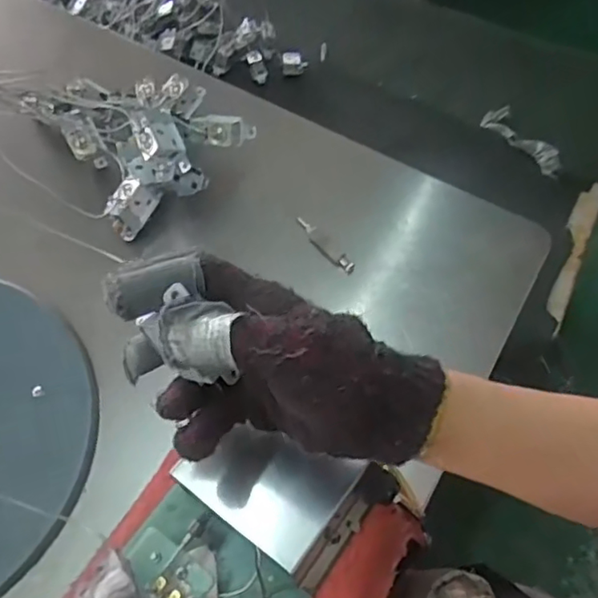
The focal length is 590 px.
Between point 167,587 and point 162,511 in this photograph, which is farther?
point 162,511

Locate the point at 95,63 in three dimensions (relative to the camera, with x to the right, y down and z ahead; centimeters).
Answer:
(-25.6, -29.7, 74.5)

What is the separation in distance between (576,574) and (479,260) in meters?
1.00

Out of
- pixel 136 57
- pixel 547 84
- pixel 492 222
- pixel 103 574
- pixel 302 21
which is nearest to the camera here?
pixel 103 574

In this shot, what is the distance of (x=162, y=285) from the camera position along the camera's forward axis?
30.2 centimetres

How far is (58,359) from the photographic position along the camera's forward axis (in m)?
0.54

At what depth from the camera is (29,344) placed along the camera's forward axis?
0.55m

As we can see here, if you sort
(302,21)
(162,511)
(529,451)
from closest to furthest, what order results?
(529,451)
(162,511)
(302,21)

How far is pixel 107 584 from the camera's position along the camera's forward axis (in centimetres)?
38.1

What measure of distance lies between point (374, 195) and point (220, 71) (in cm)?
54.5

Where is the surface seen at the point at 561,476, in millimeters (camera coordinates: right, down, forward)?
(152, 103, 341)

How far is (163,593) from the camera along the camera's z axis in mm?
409

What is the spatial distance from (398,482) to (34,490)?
11.62 inches

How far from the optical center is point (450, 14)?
1.07 metres

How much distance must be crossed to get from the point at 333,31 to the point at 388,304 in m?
0.68

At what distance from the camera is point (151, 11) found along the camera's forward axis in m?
1.06

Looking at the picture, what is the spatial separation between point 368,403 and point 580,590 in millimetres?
1293

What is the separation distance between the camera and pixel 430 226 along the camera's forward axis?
0.64 meters

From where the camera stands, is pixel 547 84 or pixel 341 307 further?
pixel 547 84

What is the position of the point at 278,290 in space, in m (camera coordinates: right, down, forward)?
(-0.010, -0.004, 0.303)

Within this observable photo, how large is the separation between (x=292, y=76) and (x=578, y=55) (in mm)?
481

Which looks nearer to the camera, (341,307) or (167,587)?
(167,587)

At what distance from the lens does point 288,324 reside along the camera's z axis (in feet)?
0.91
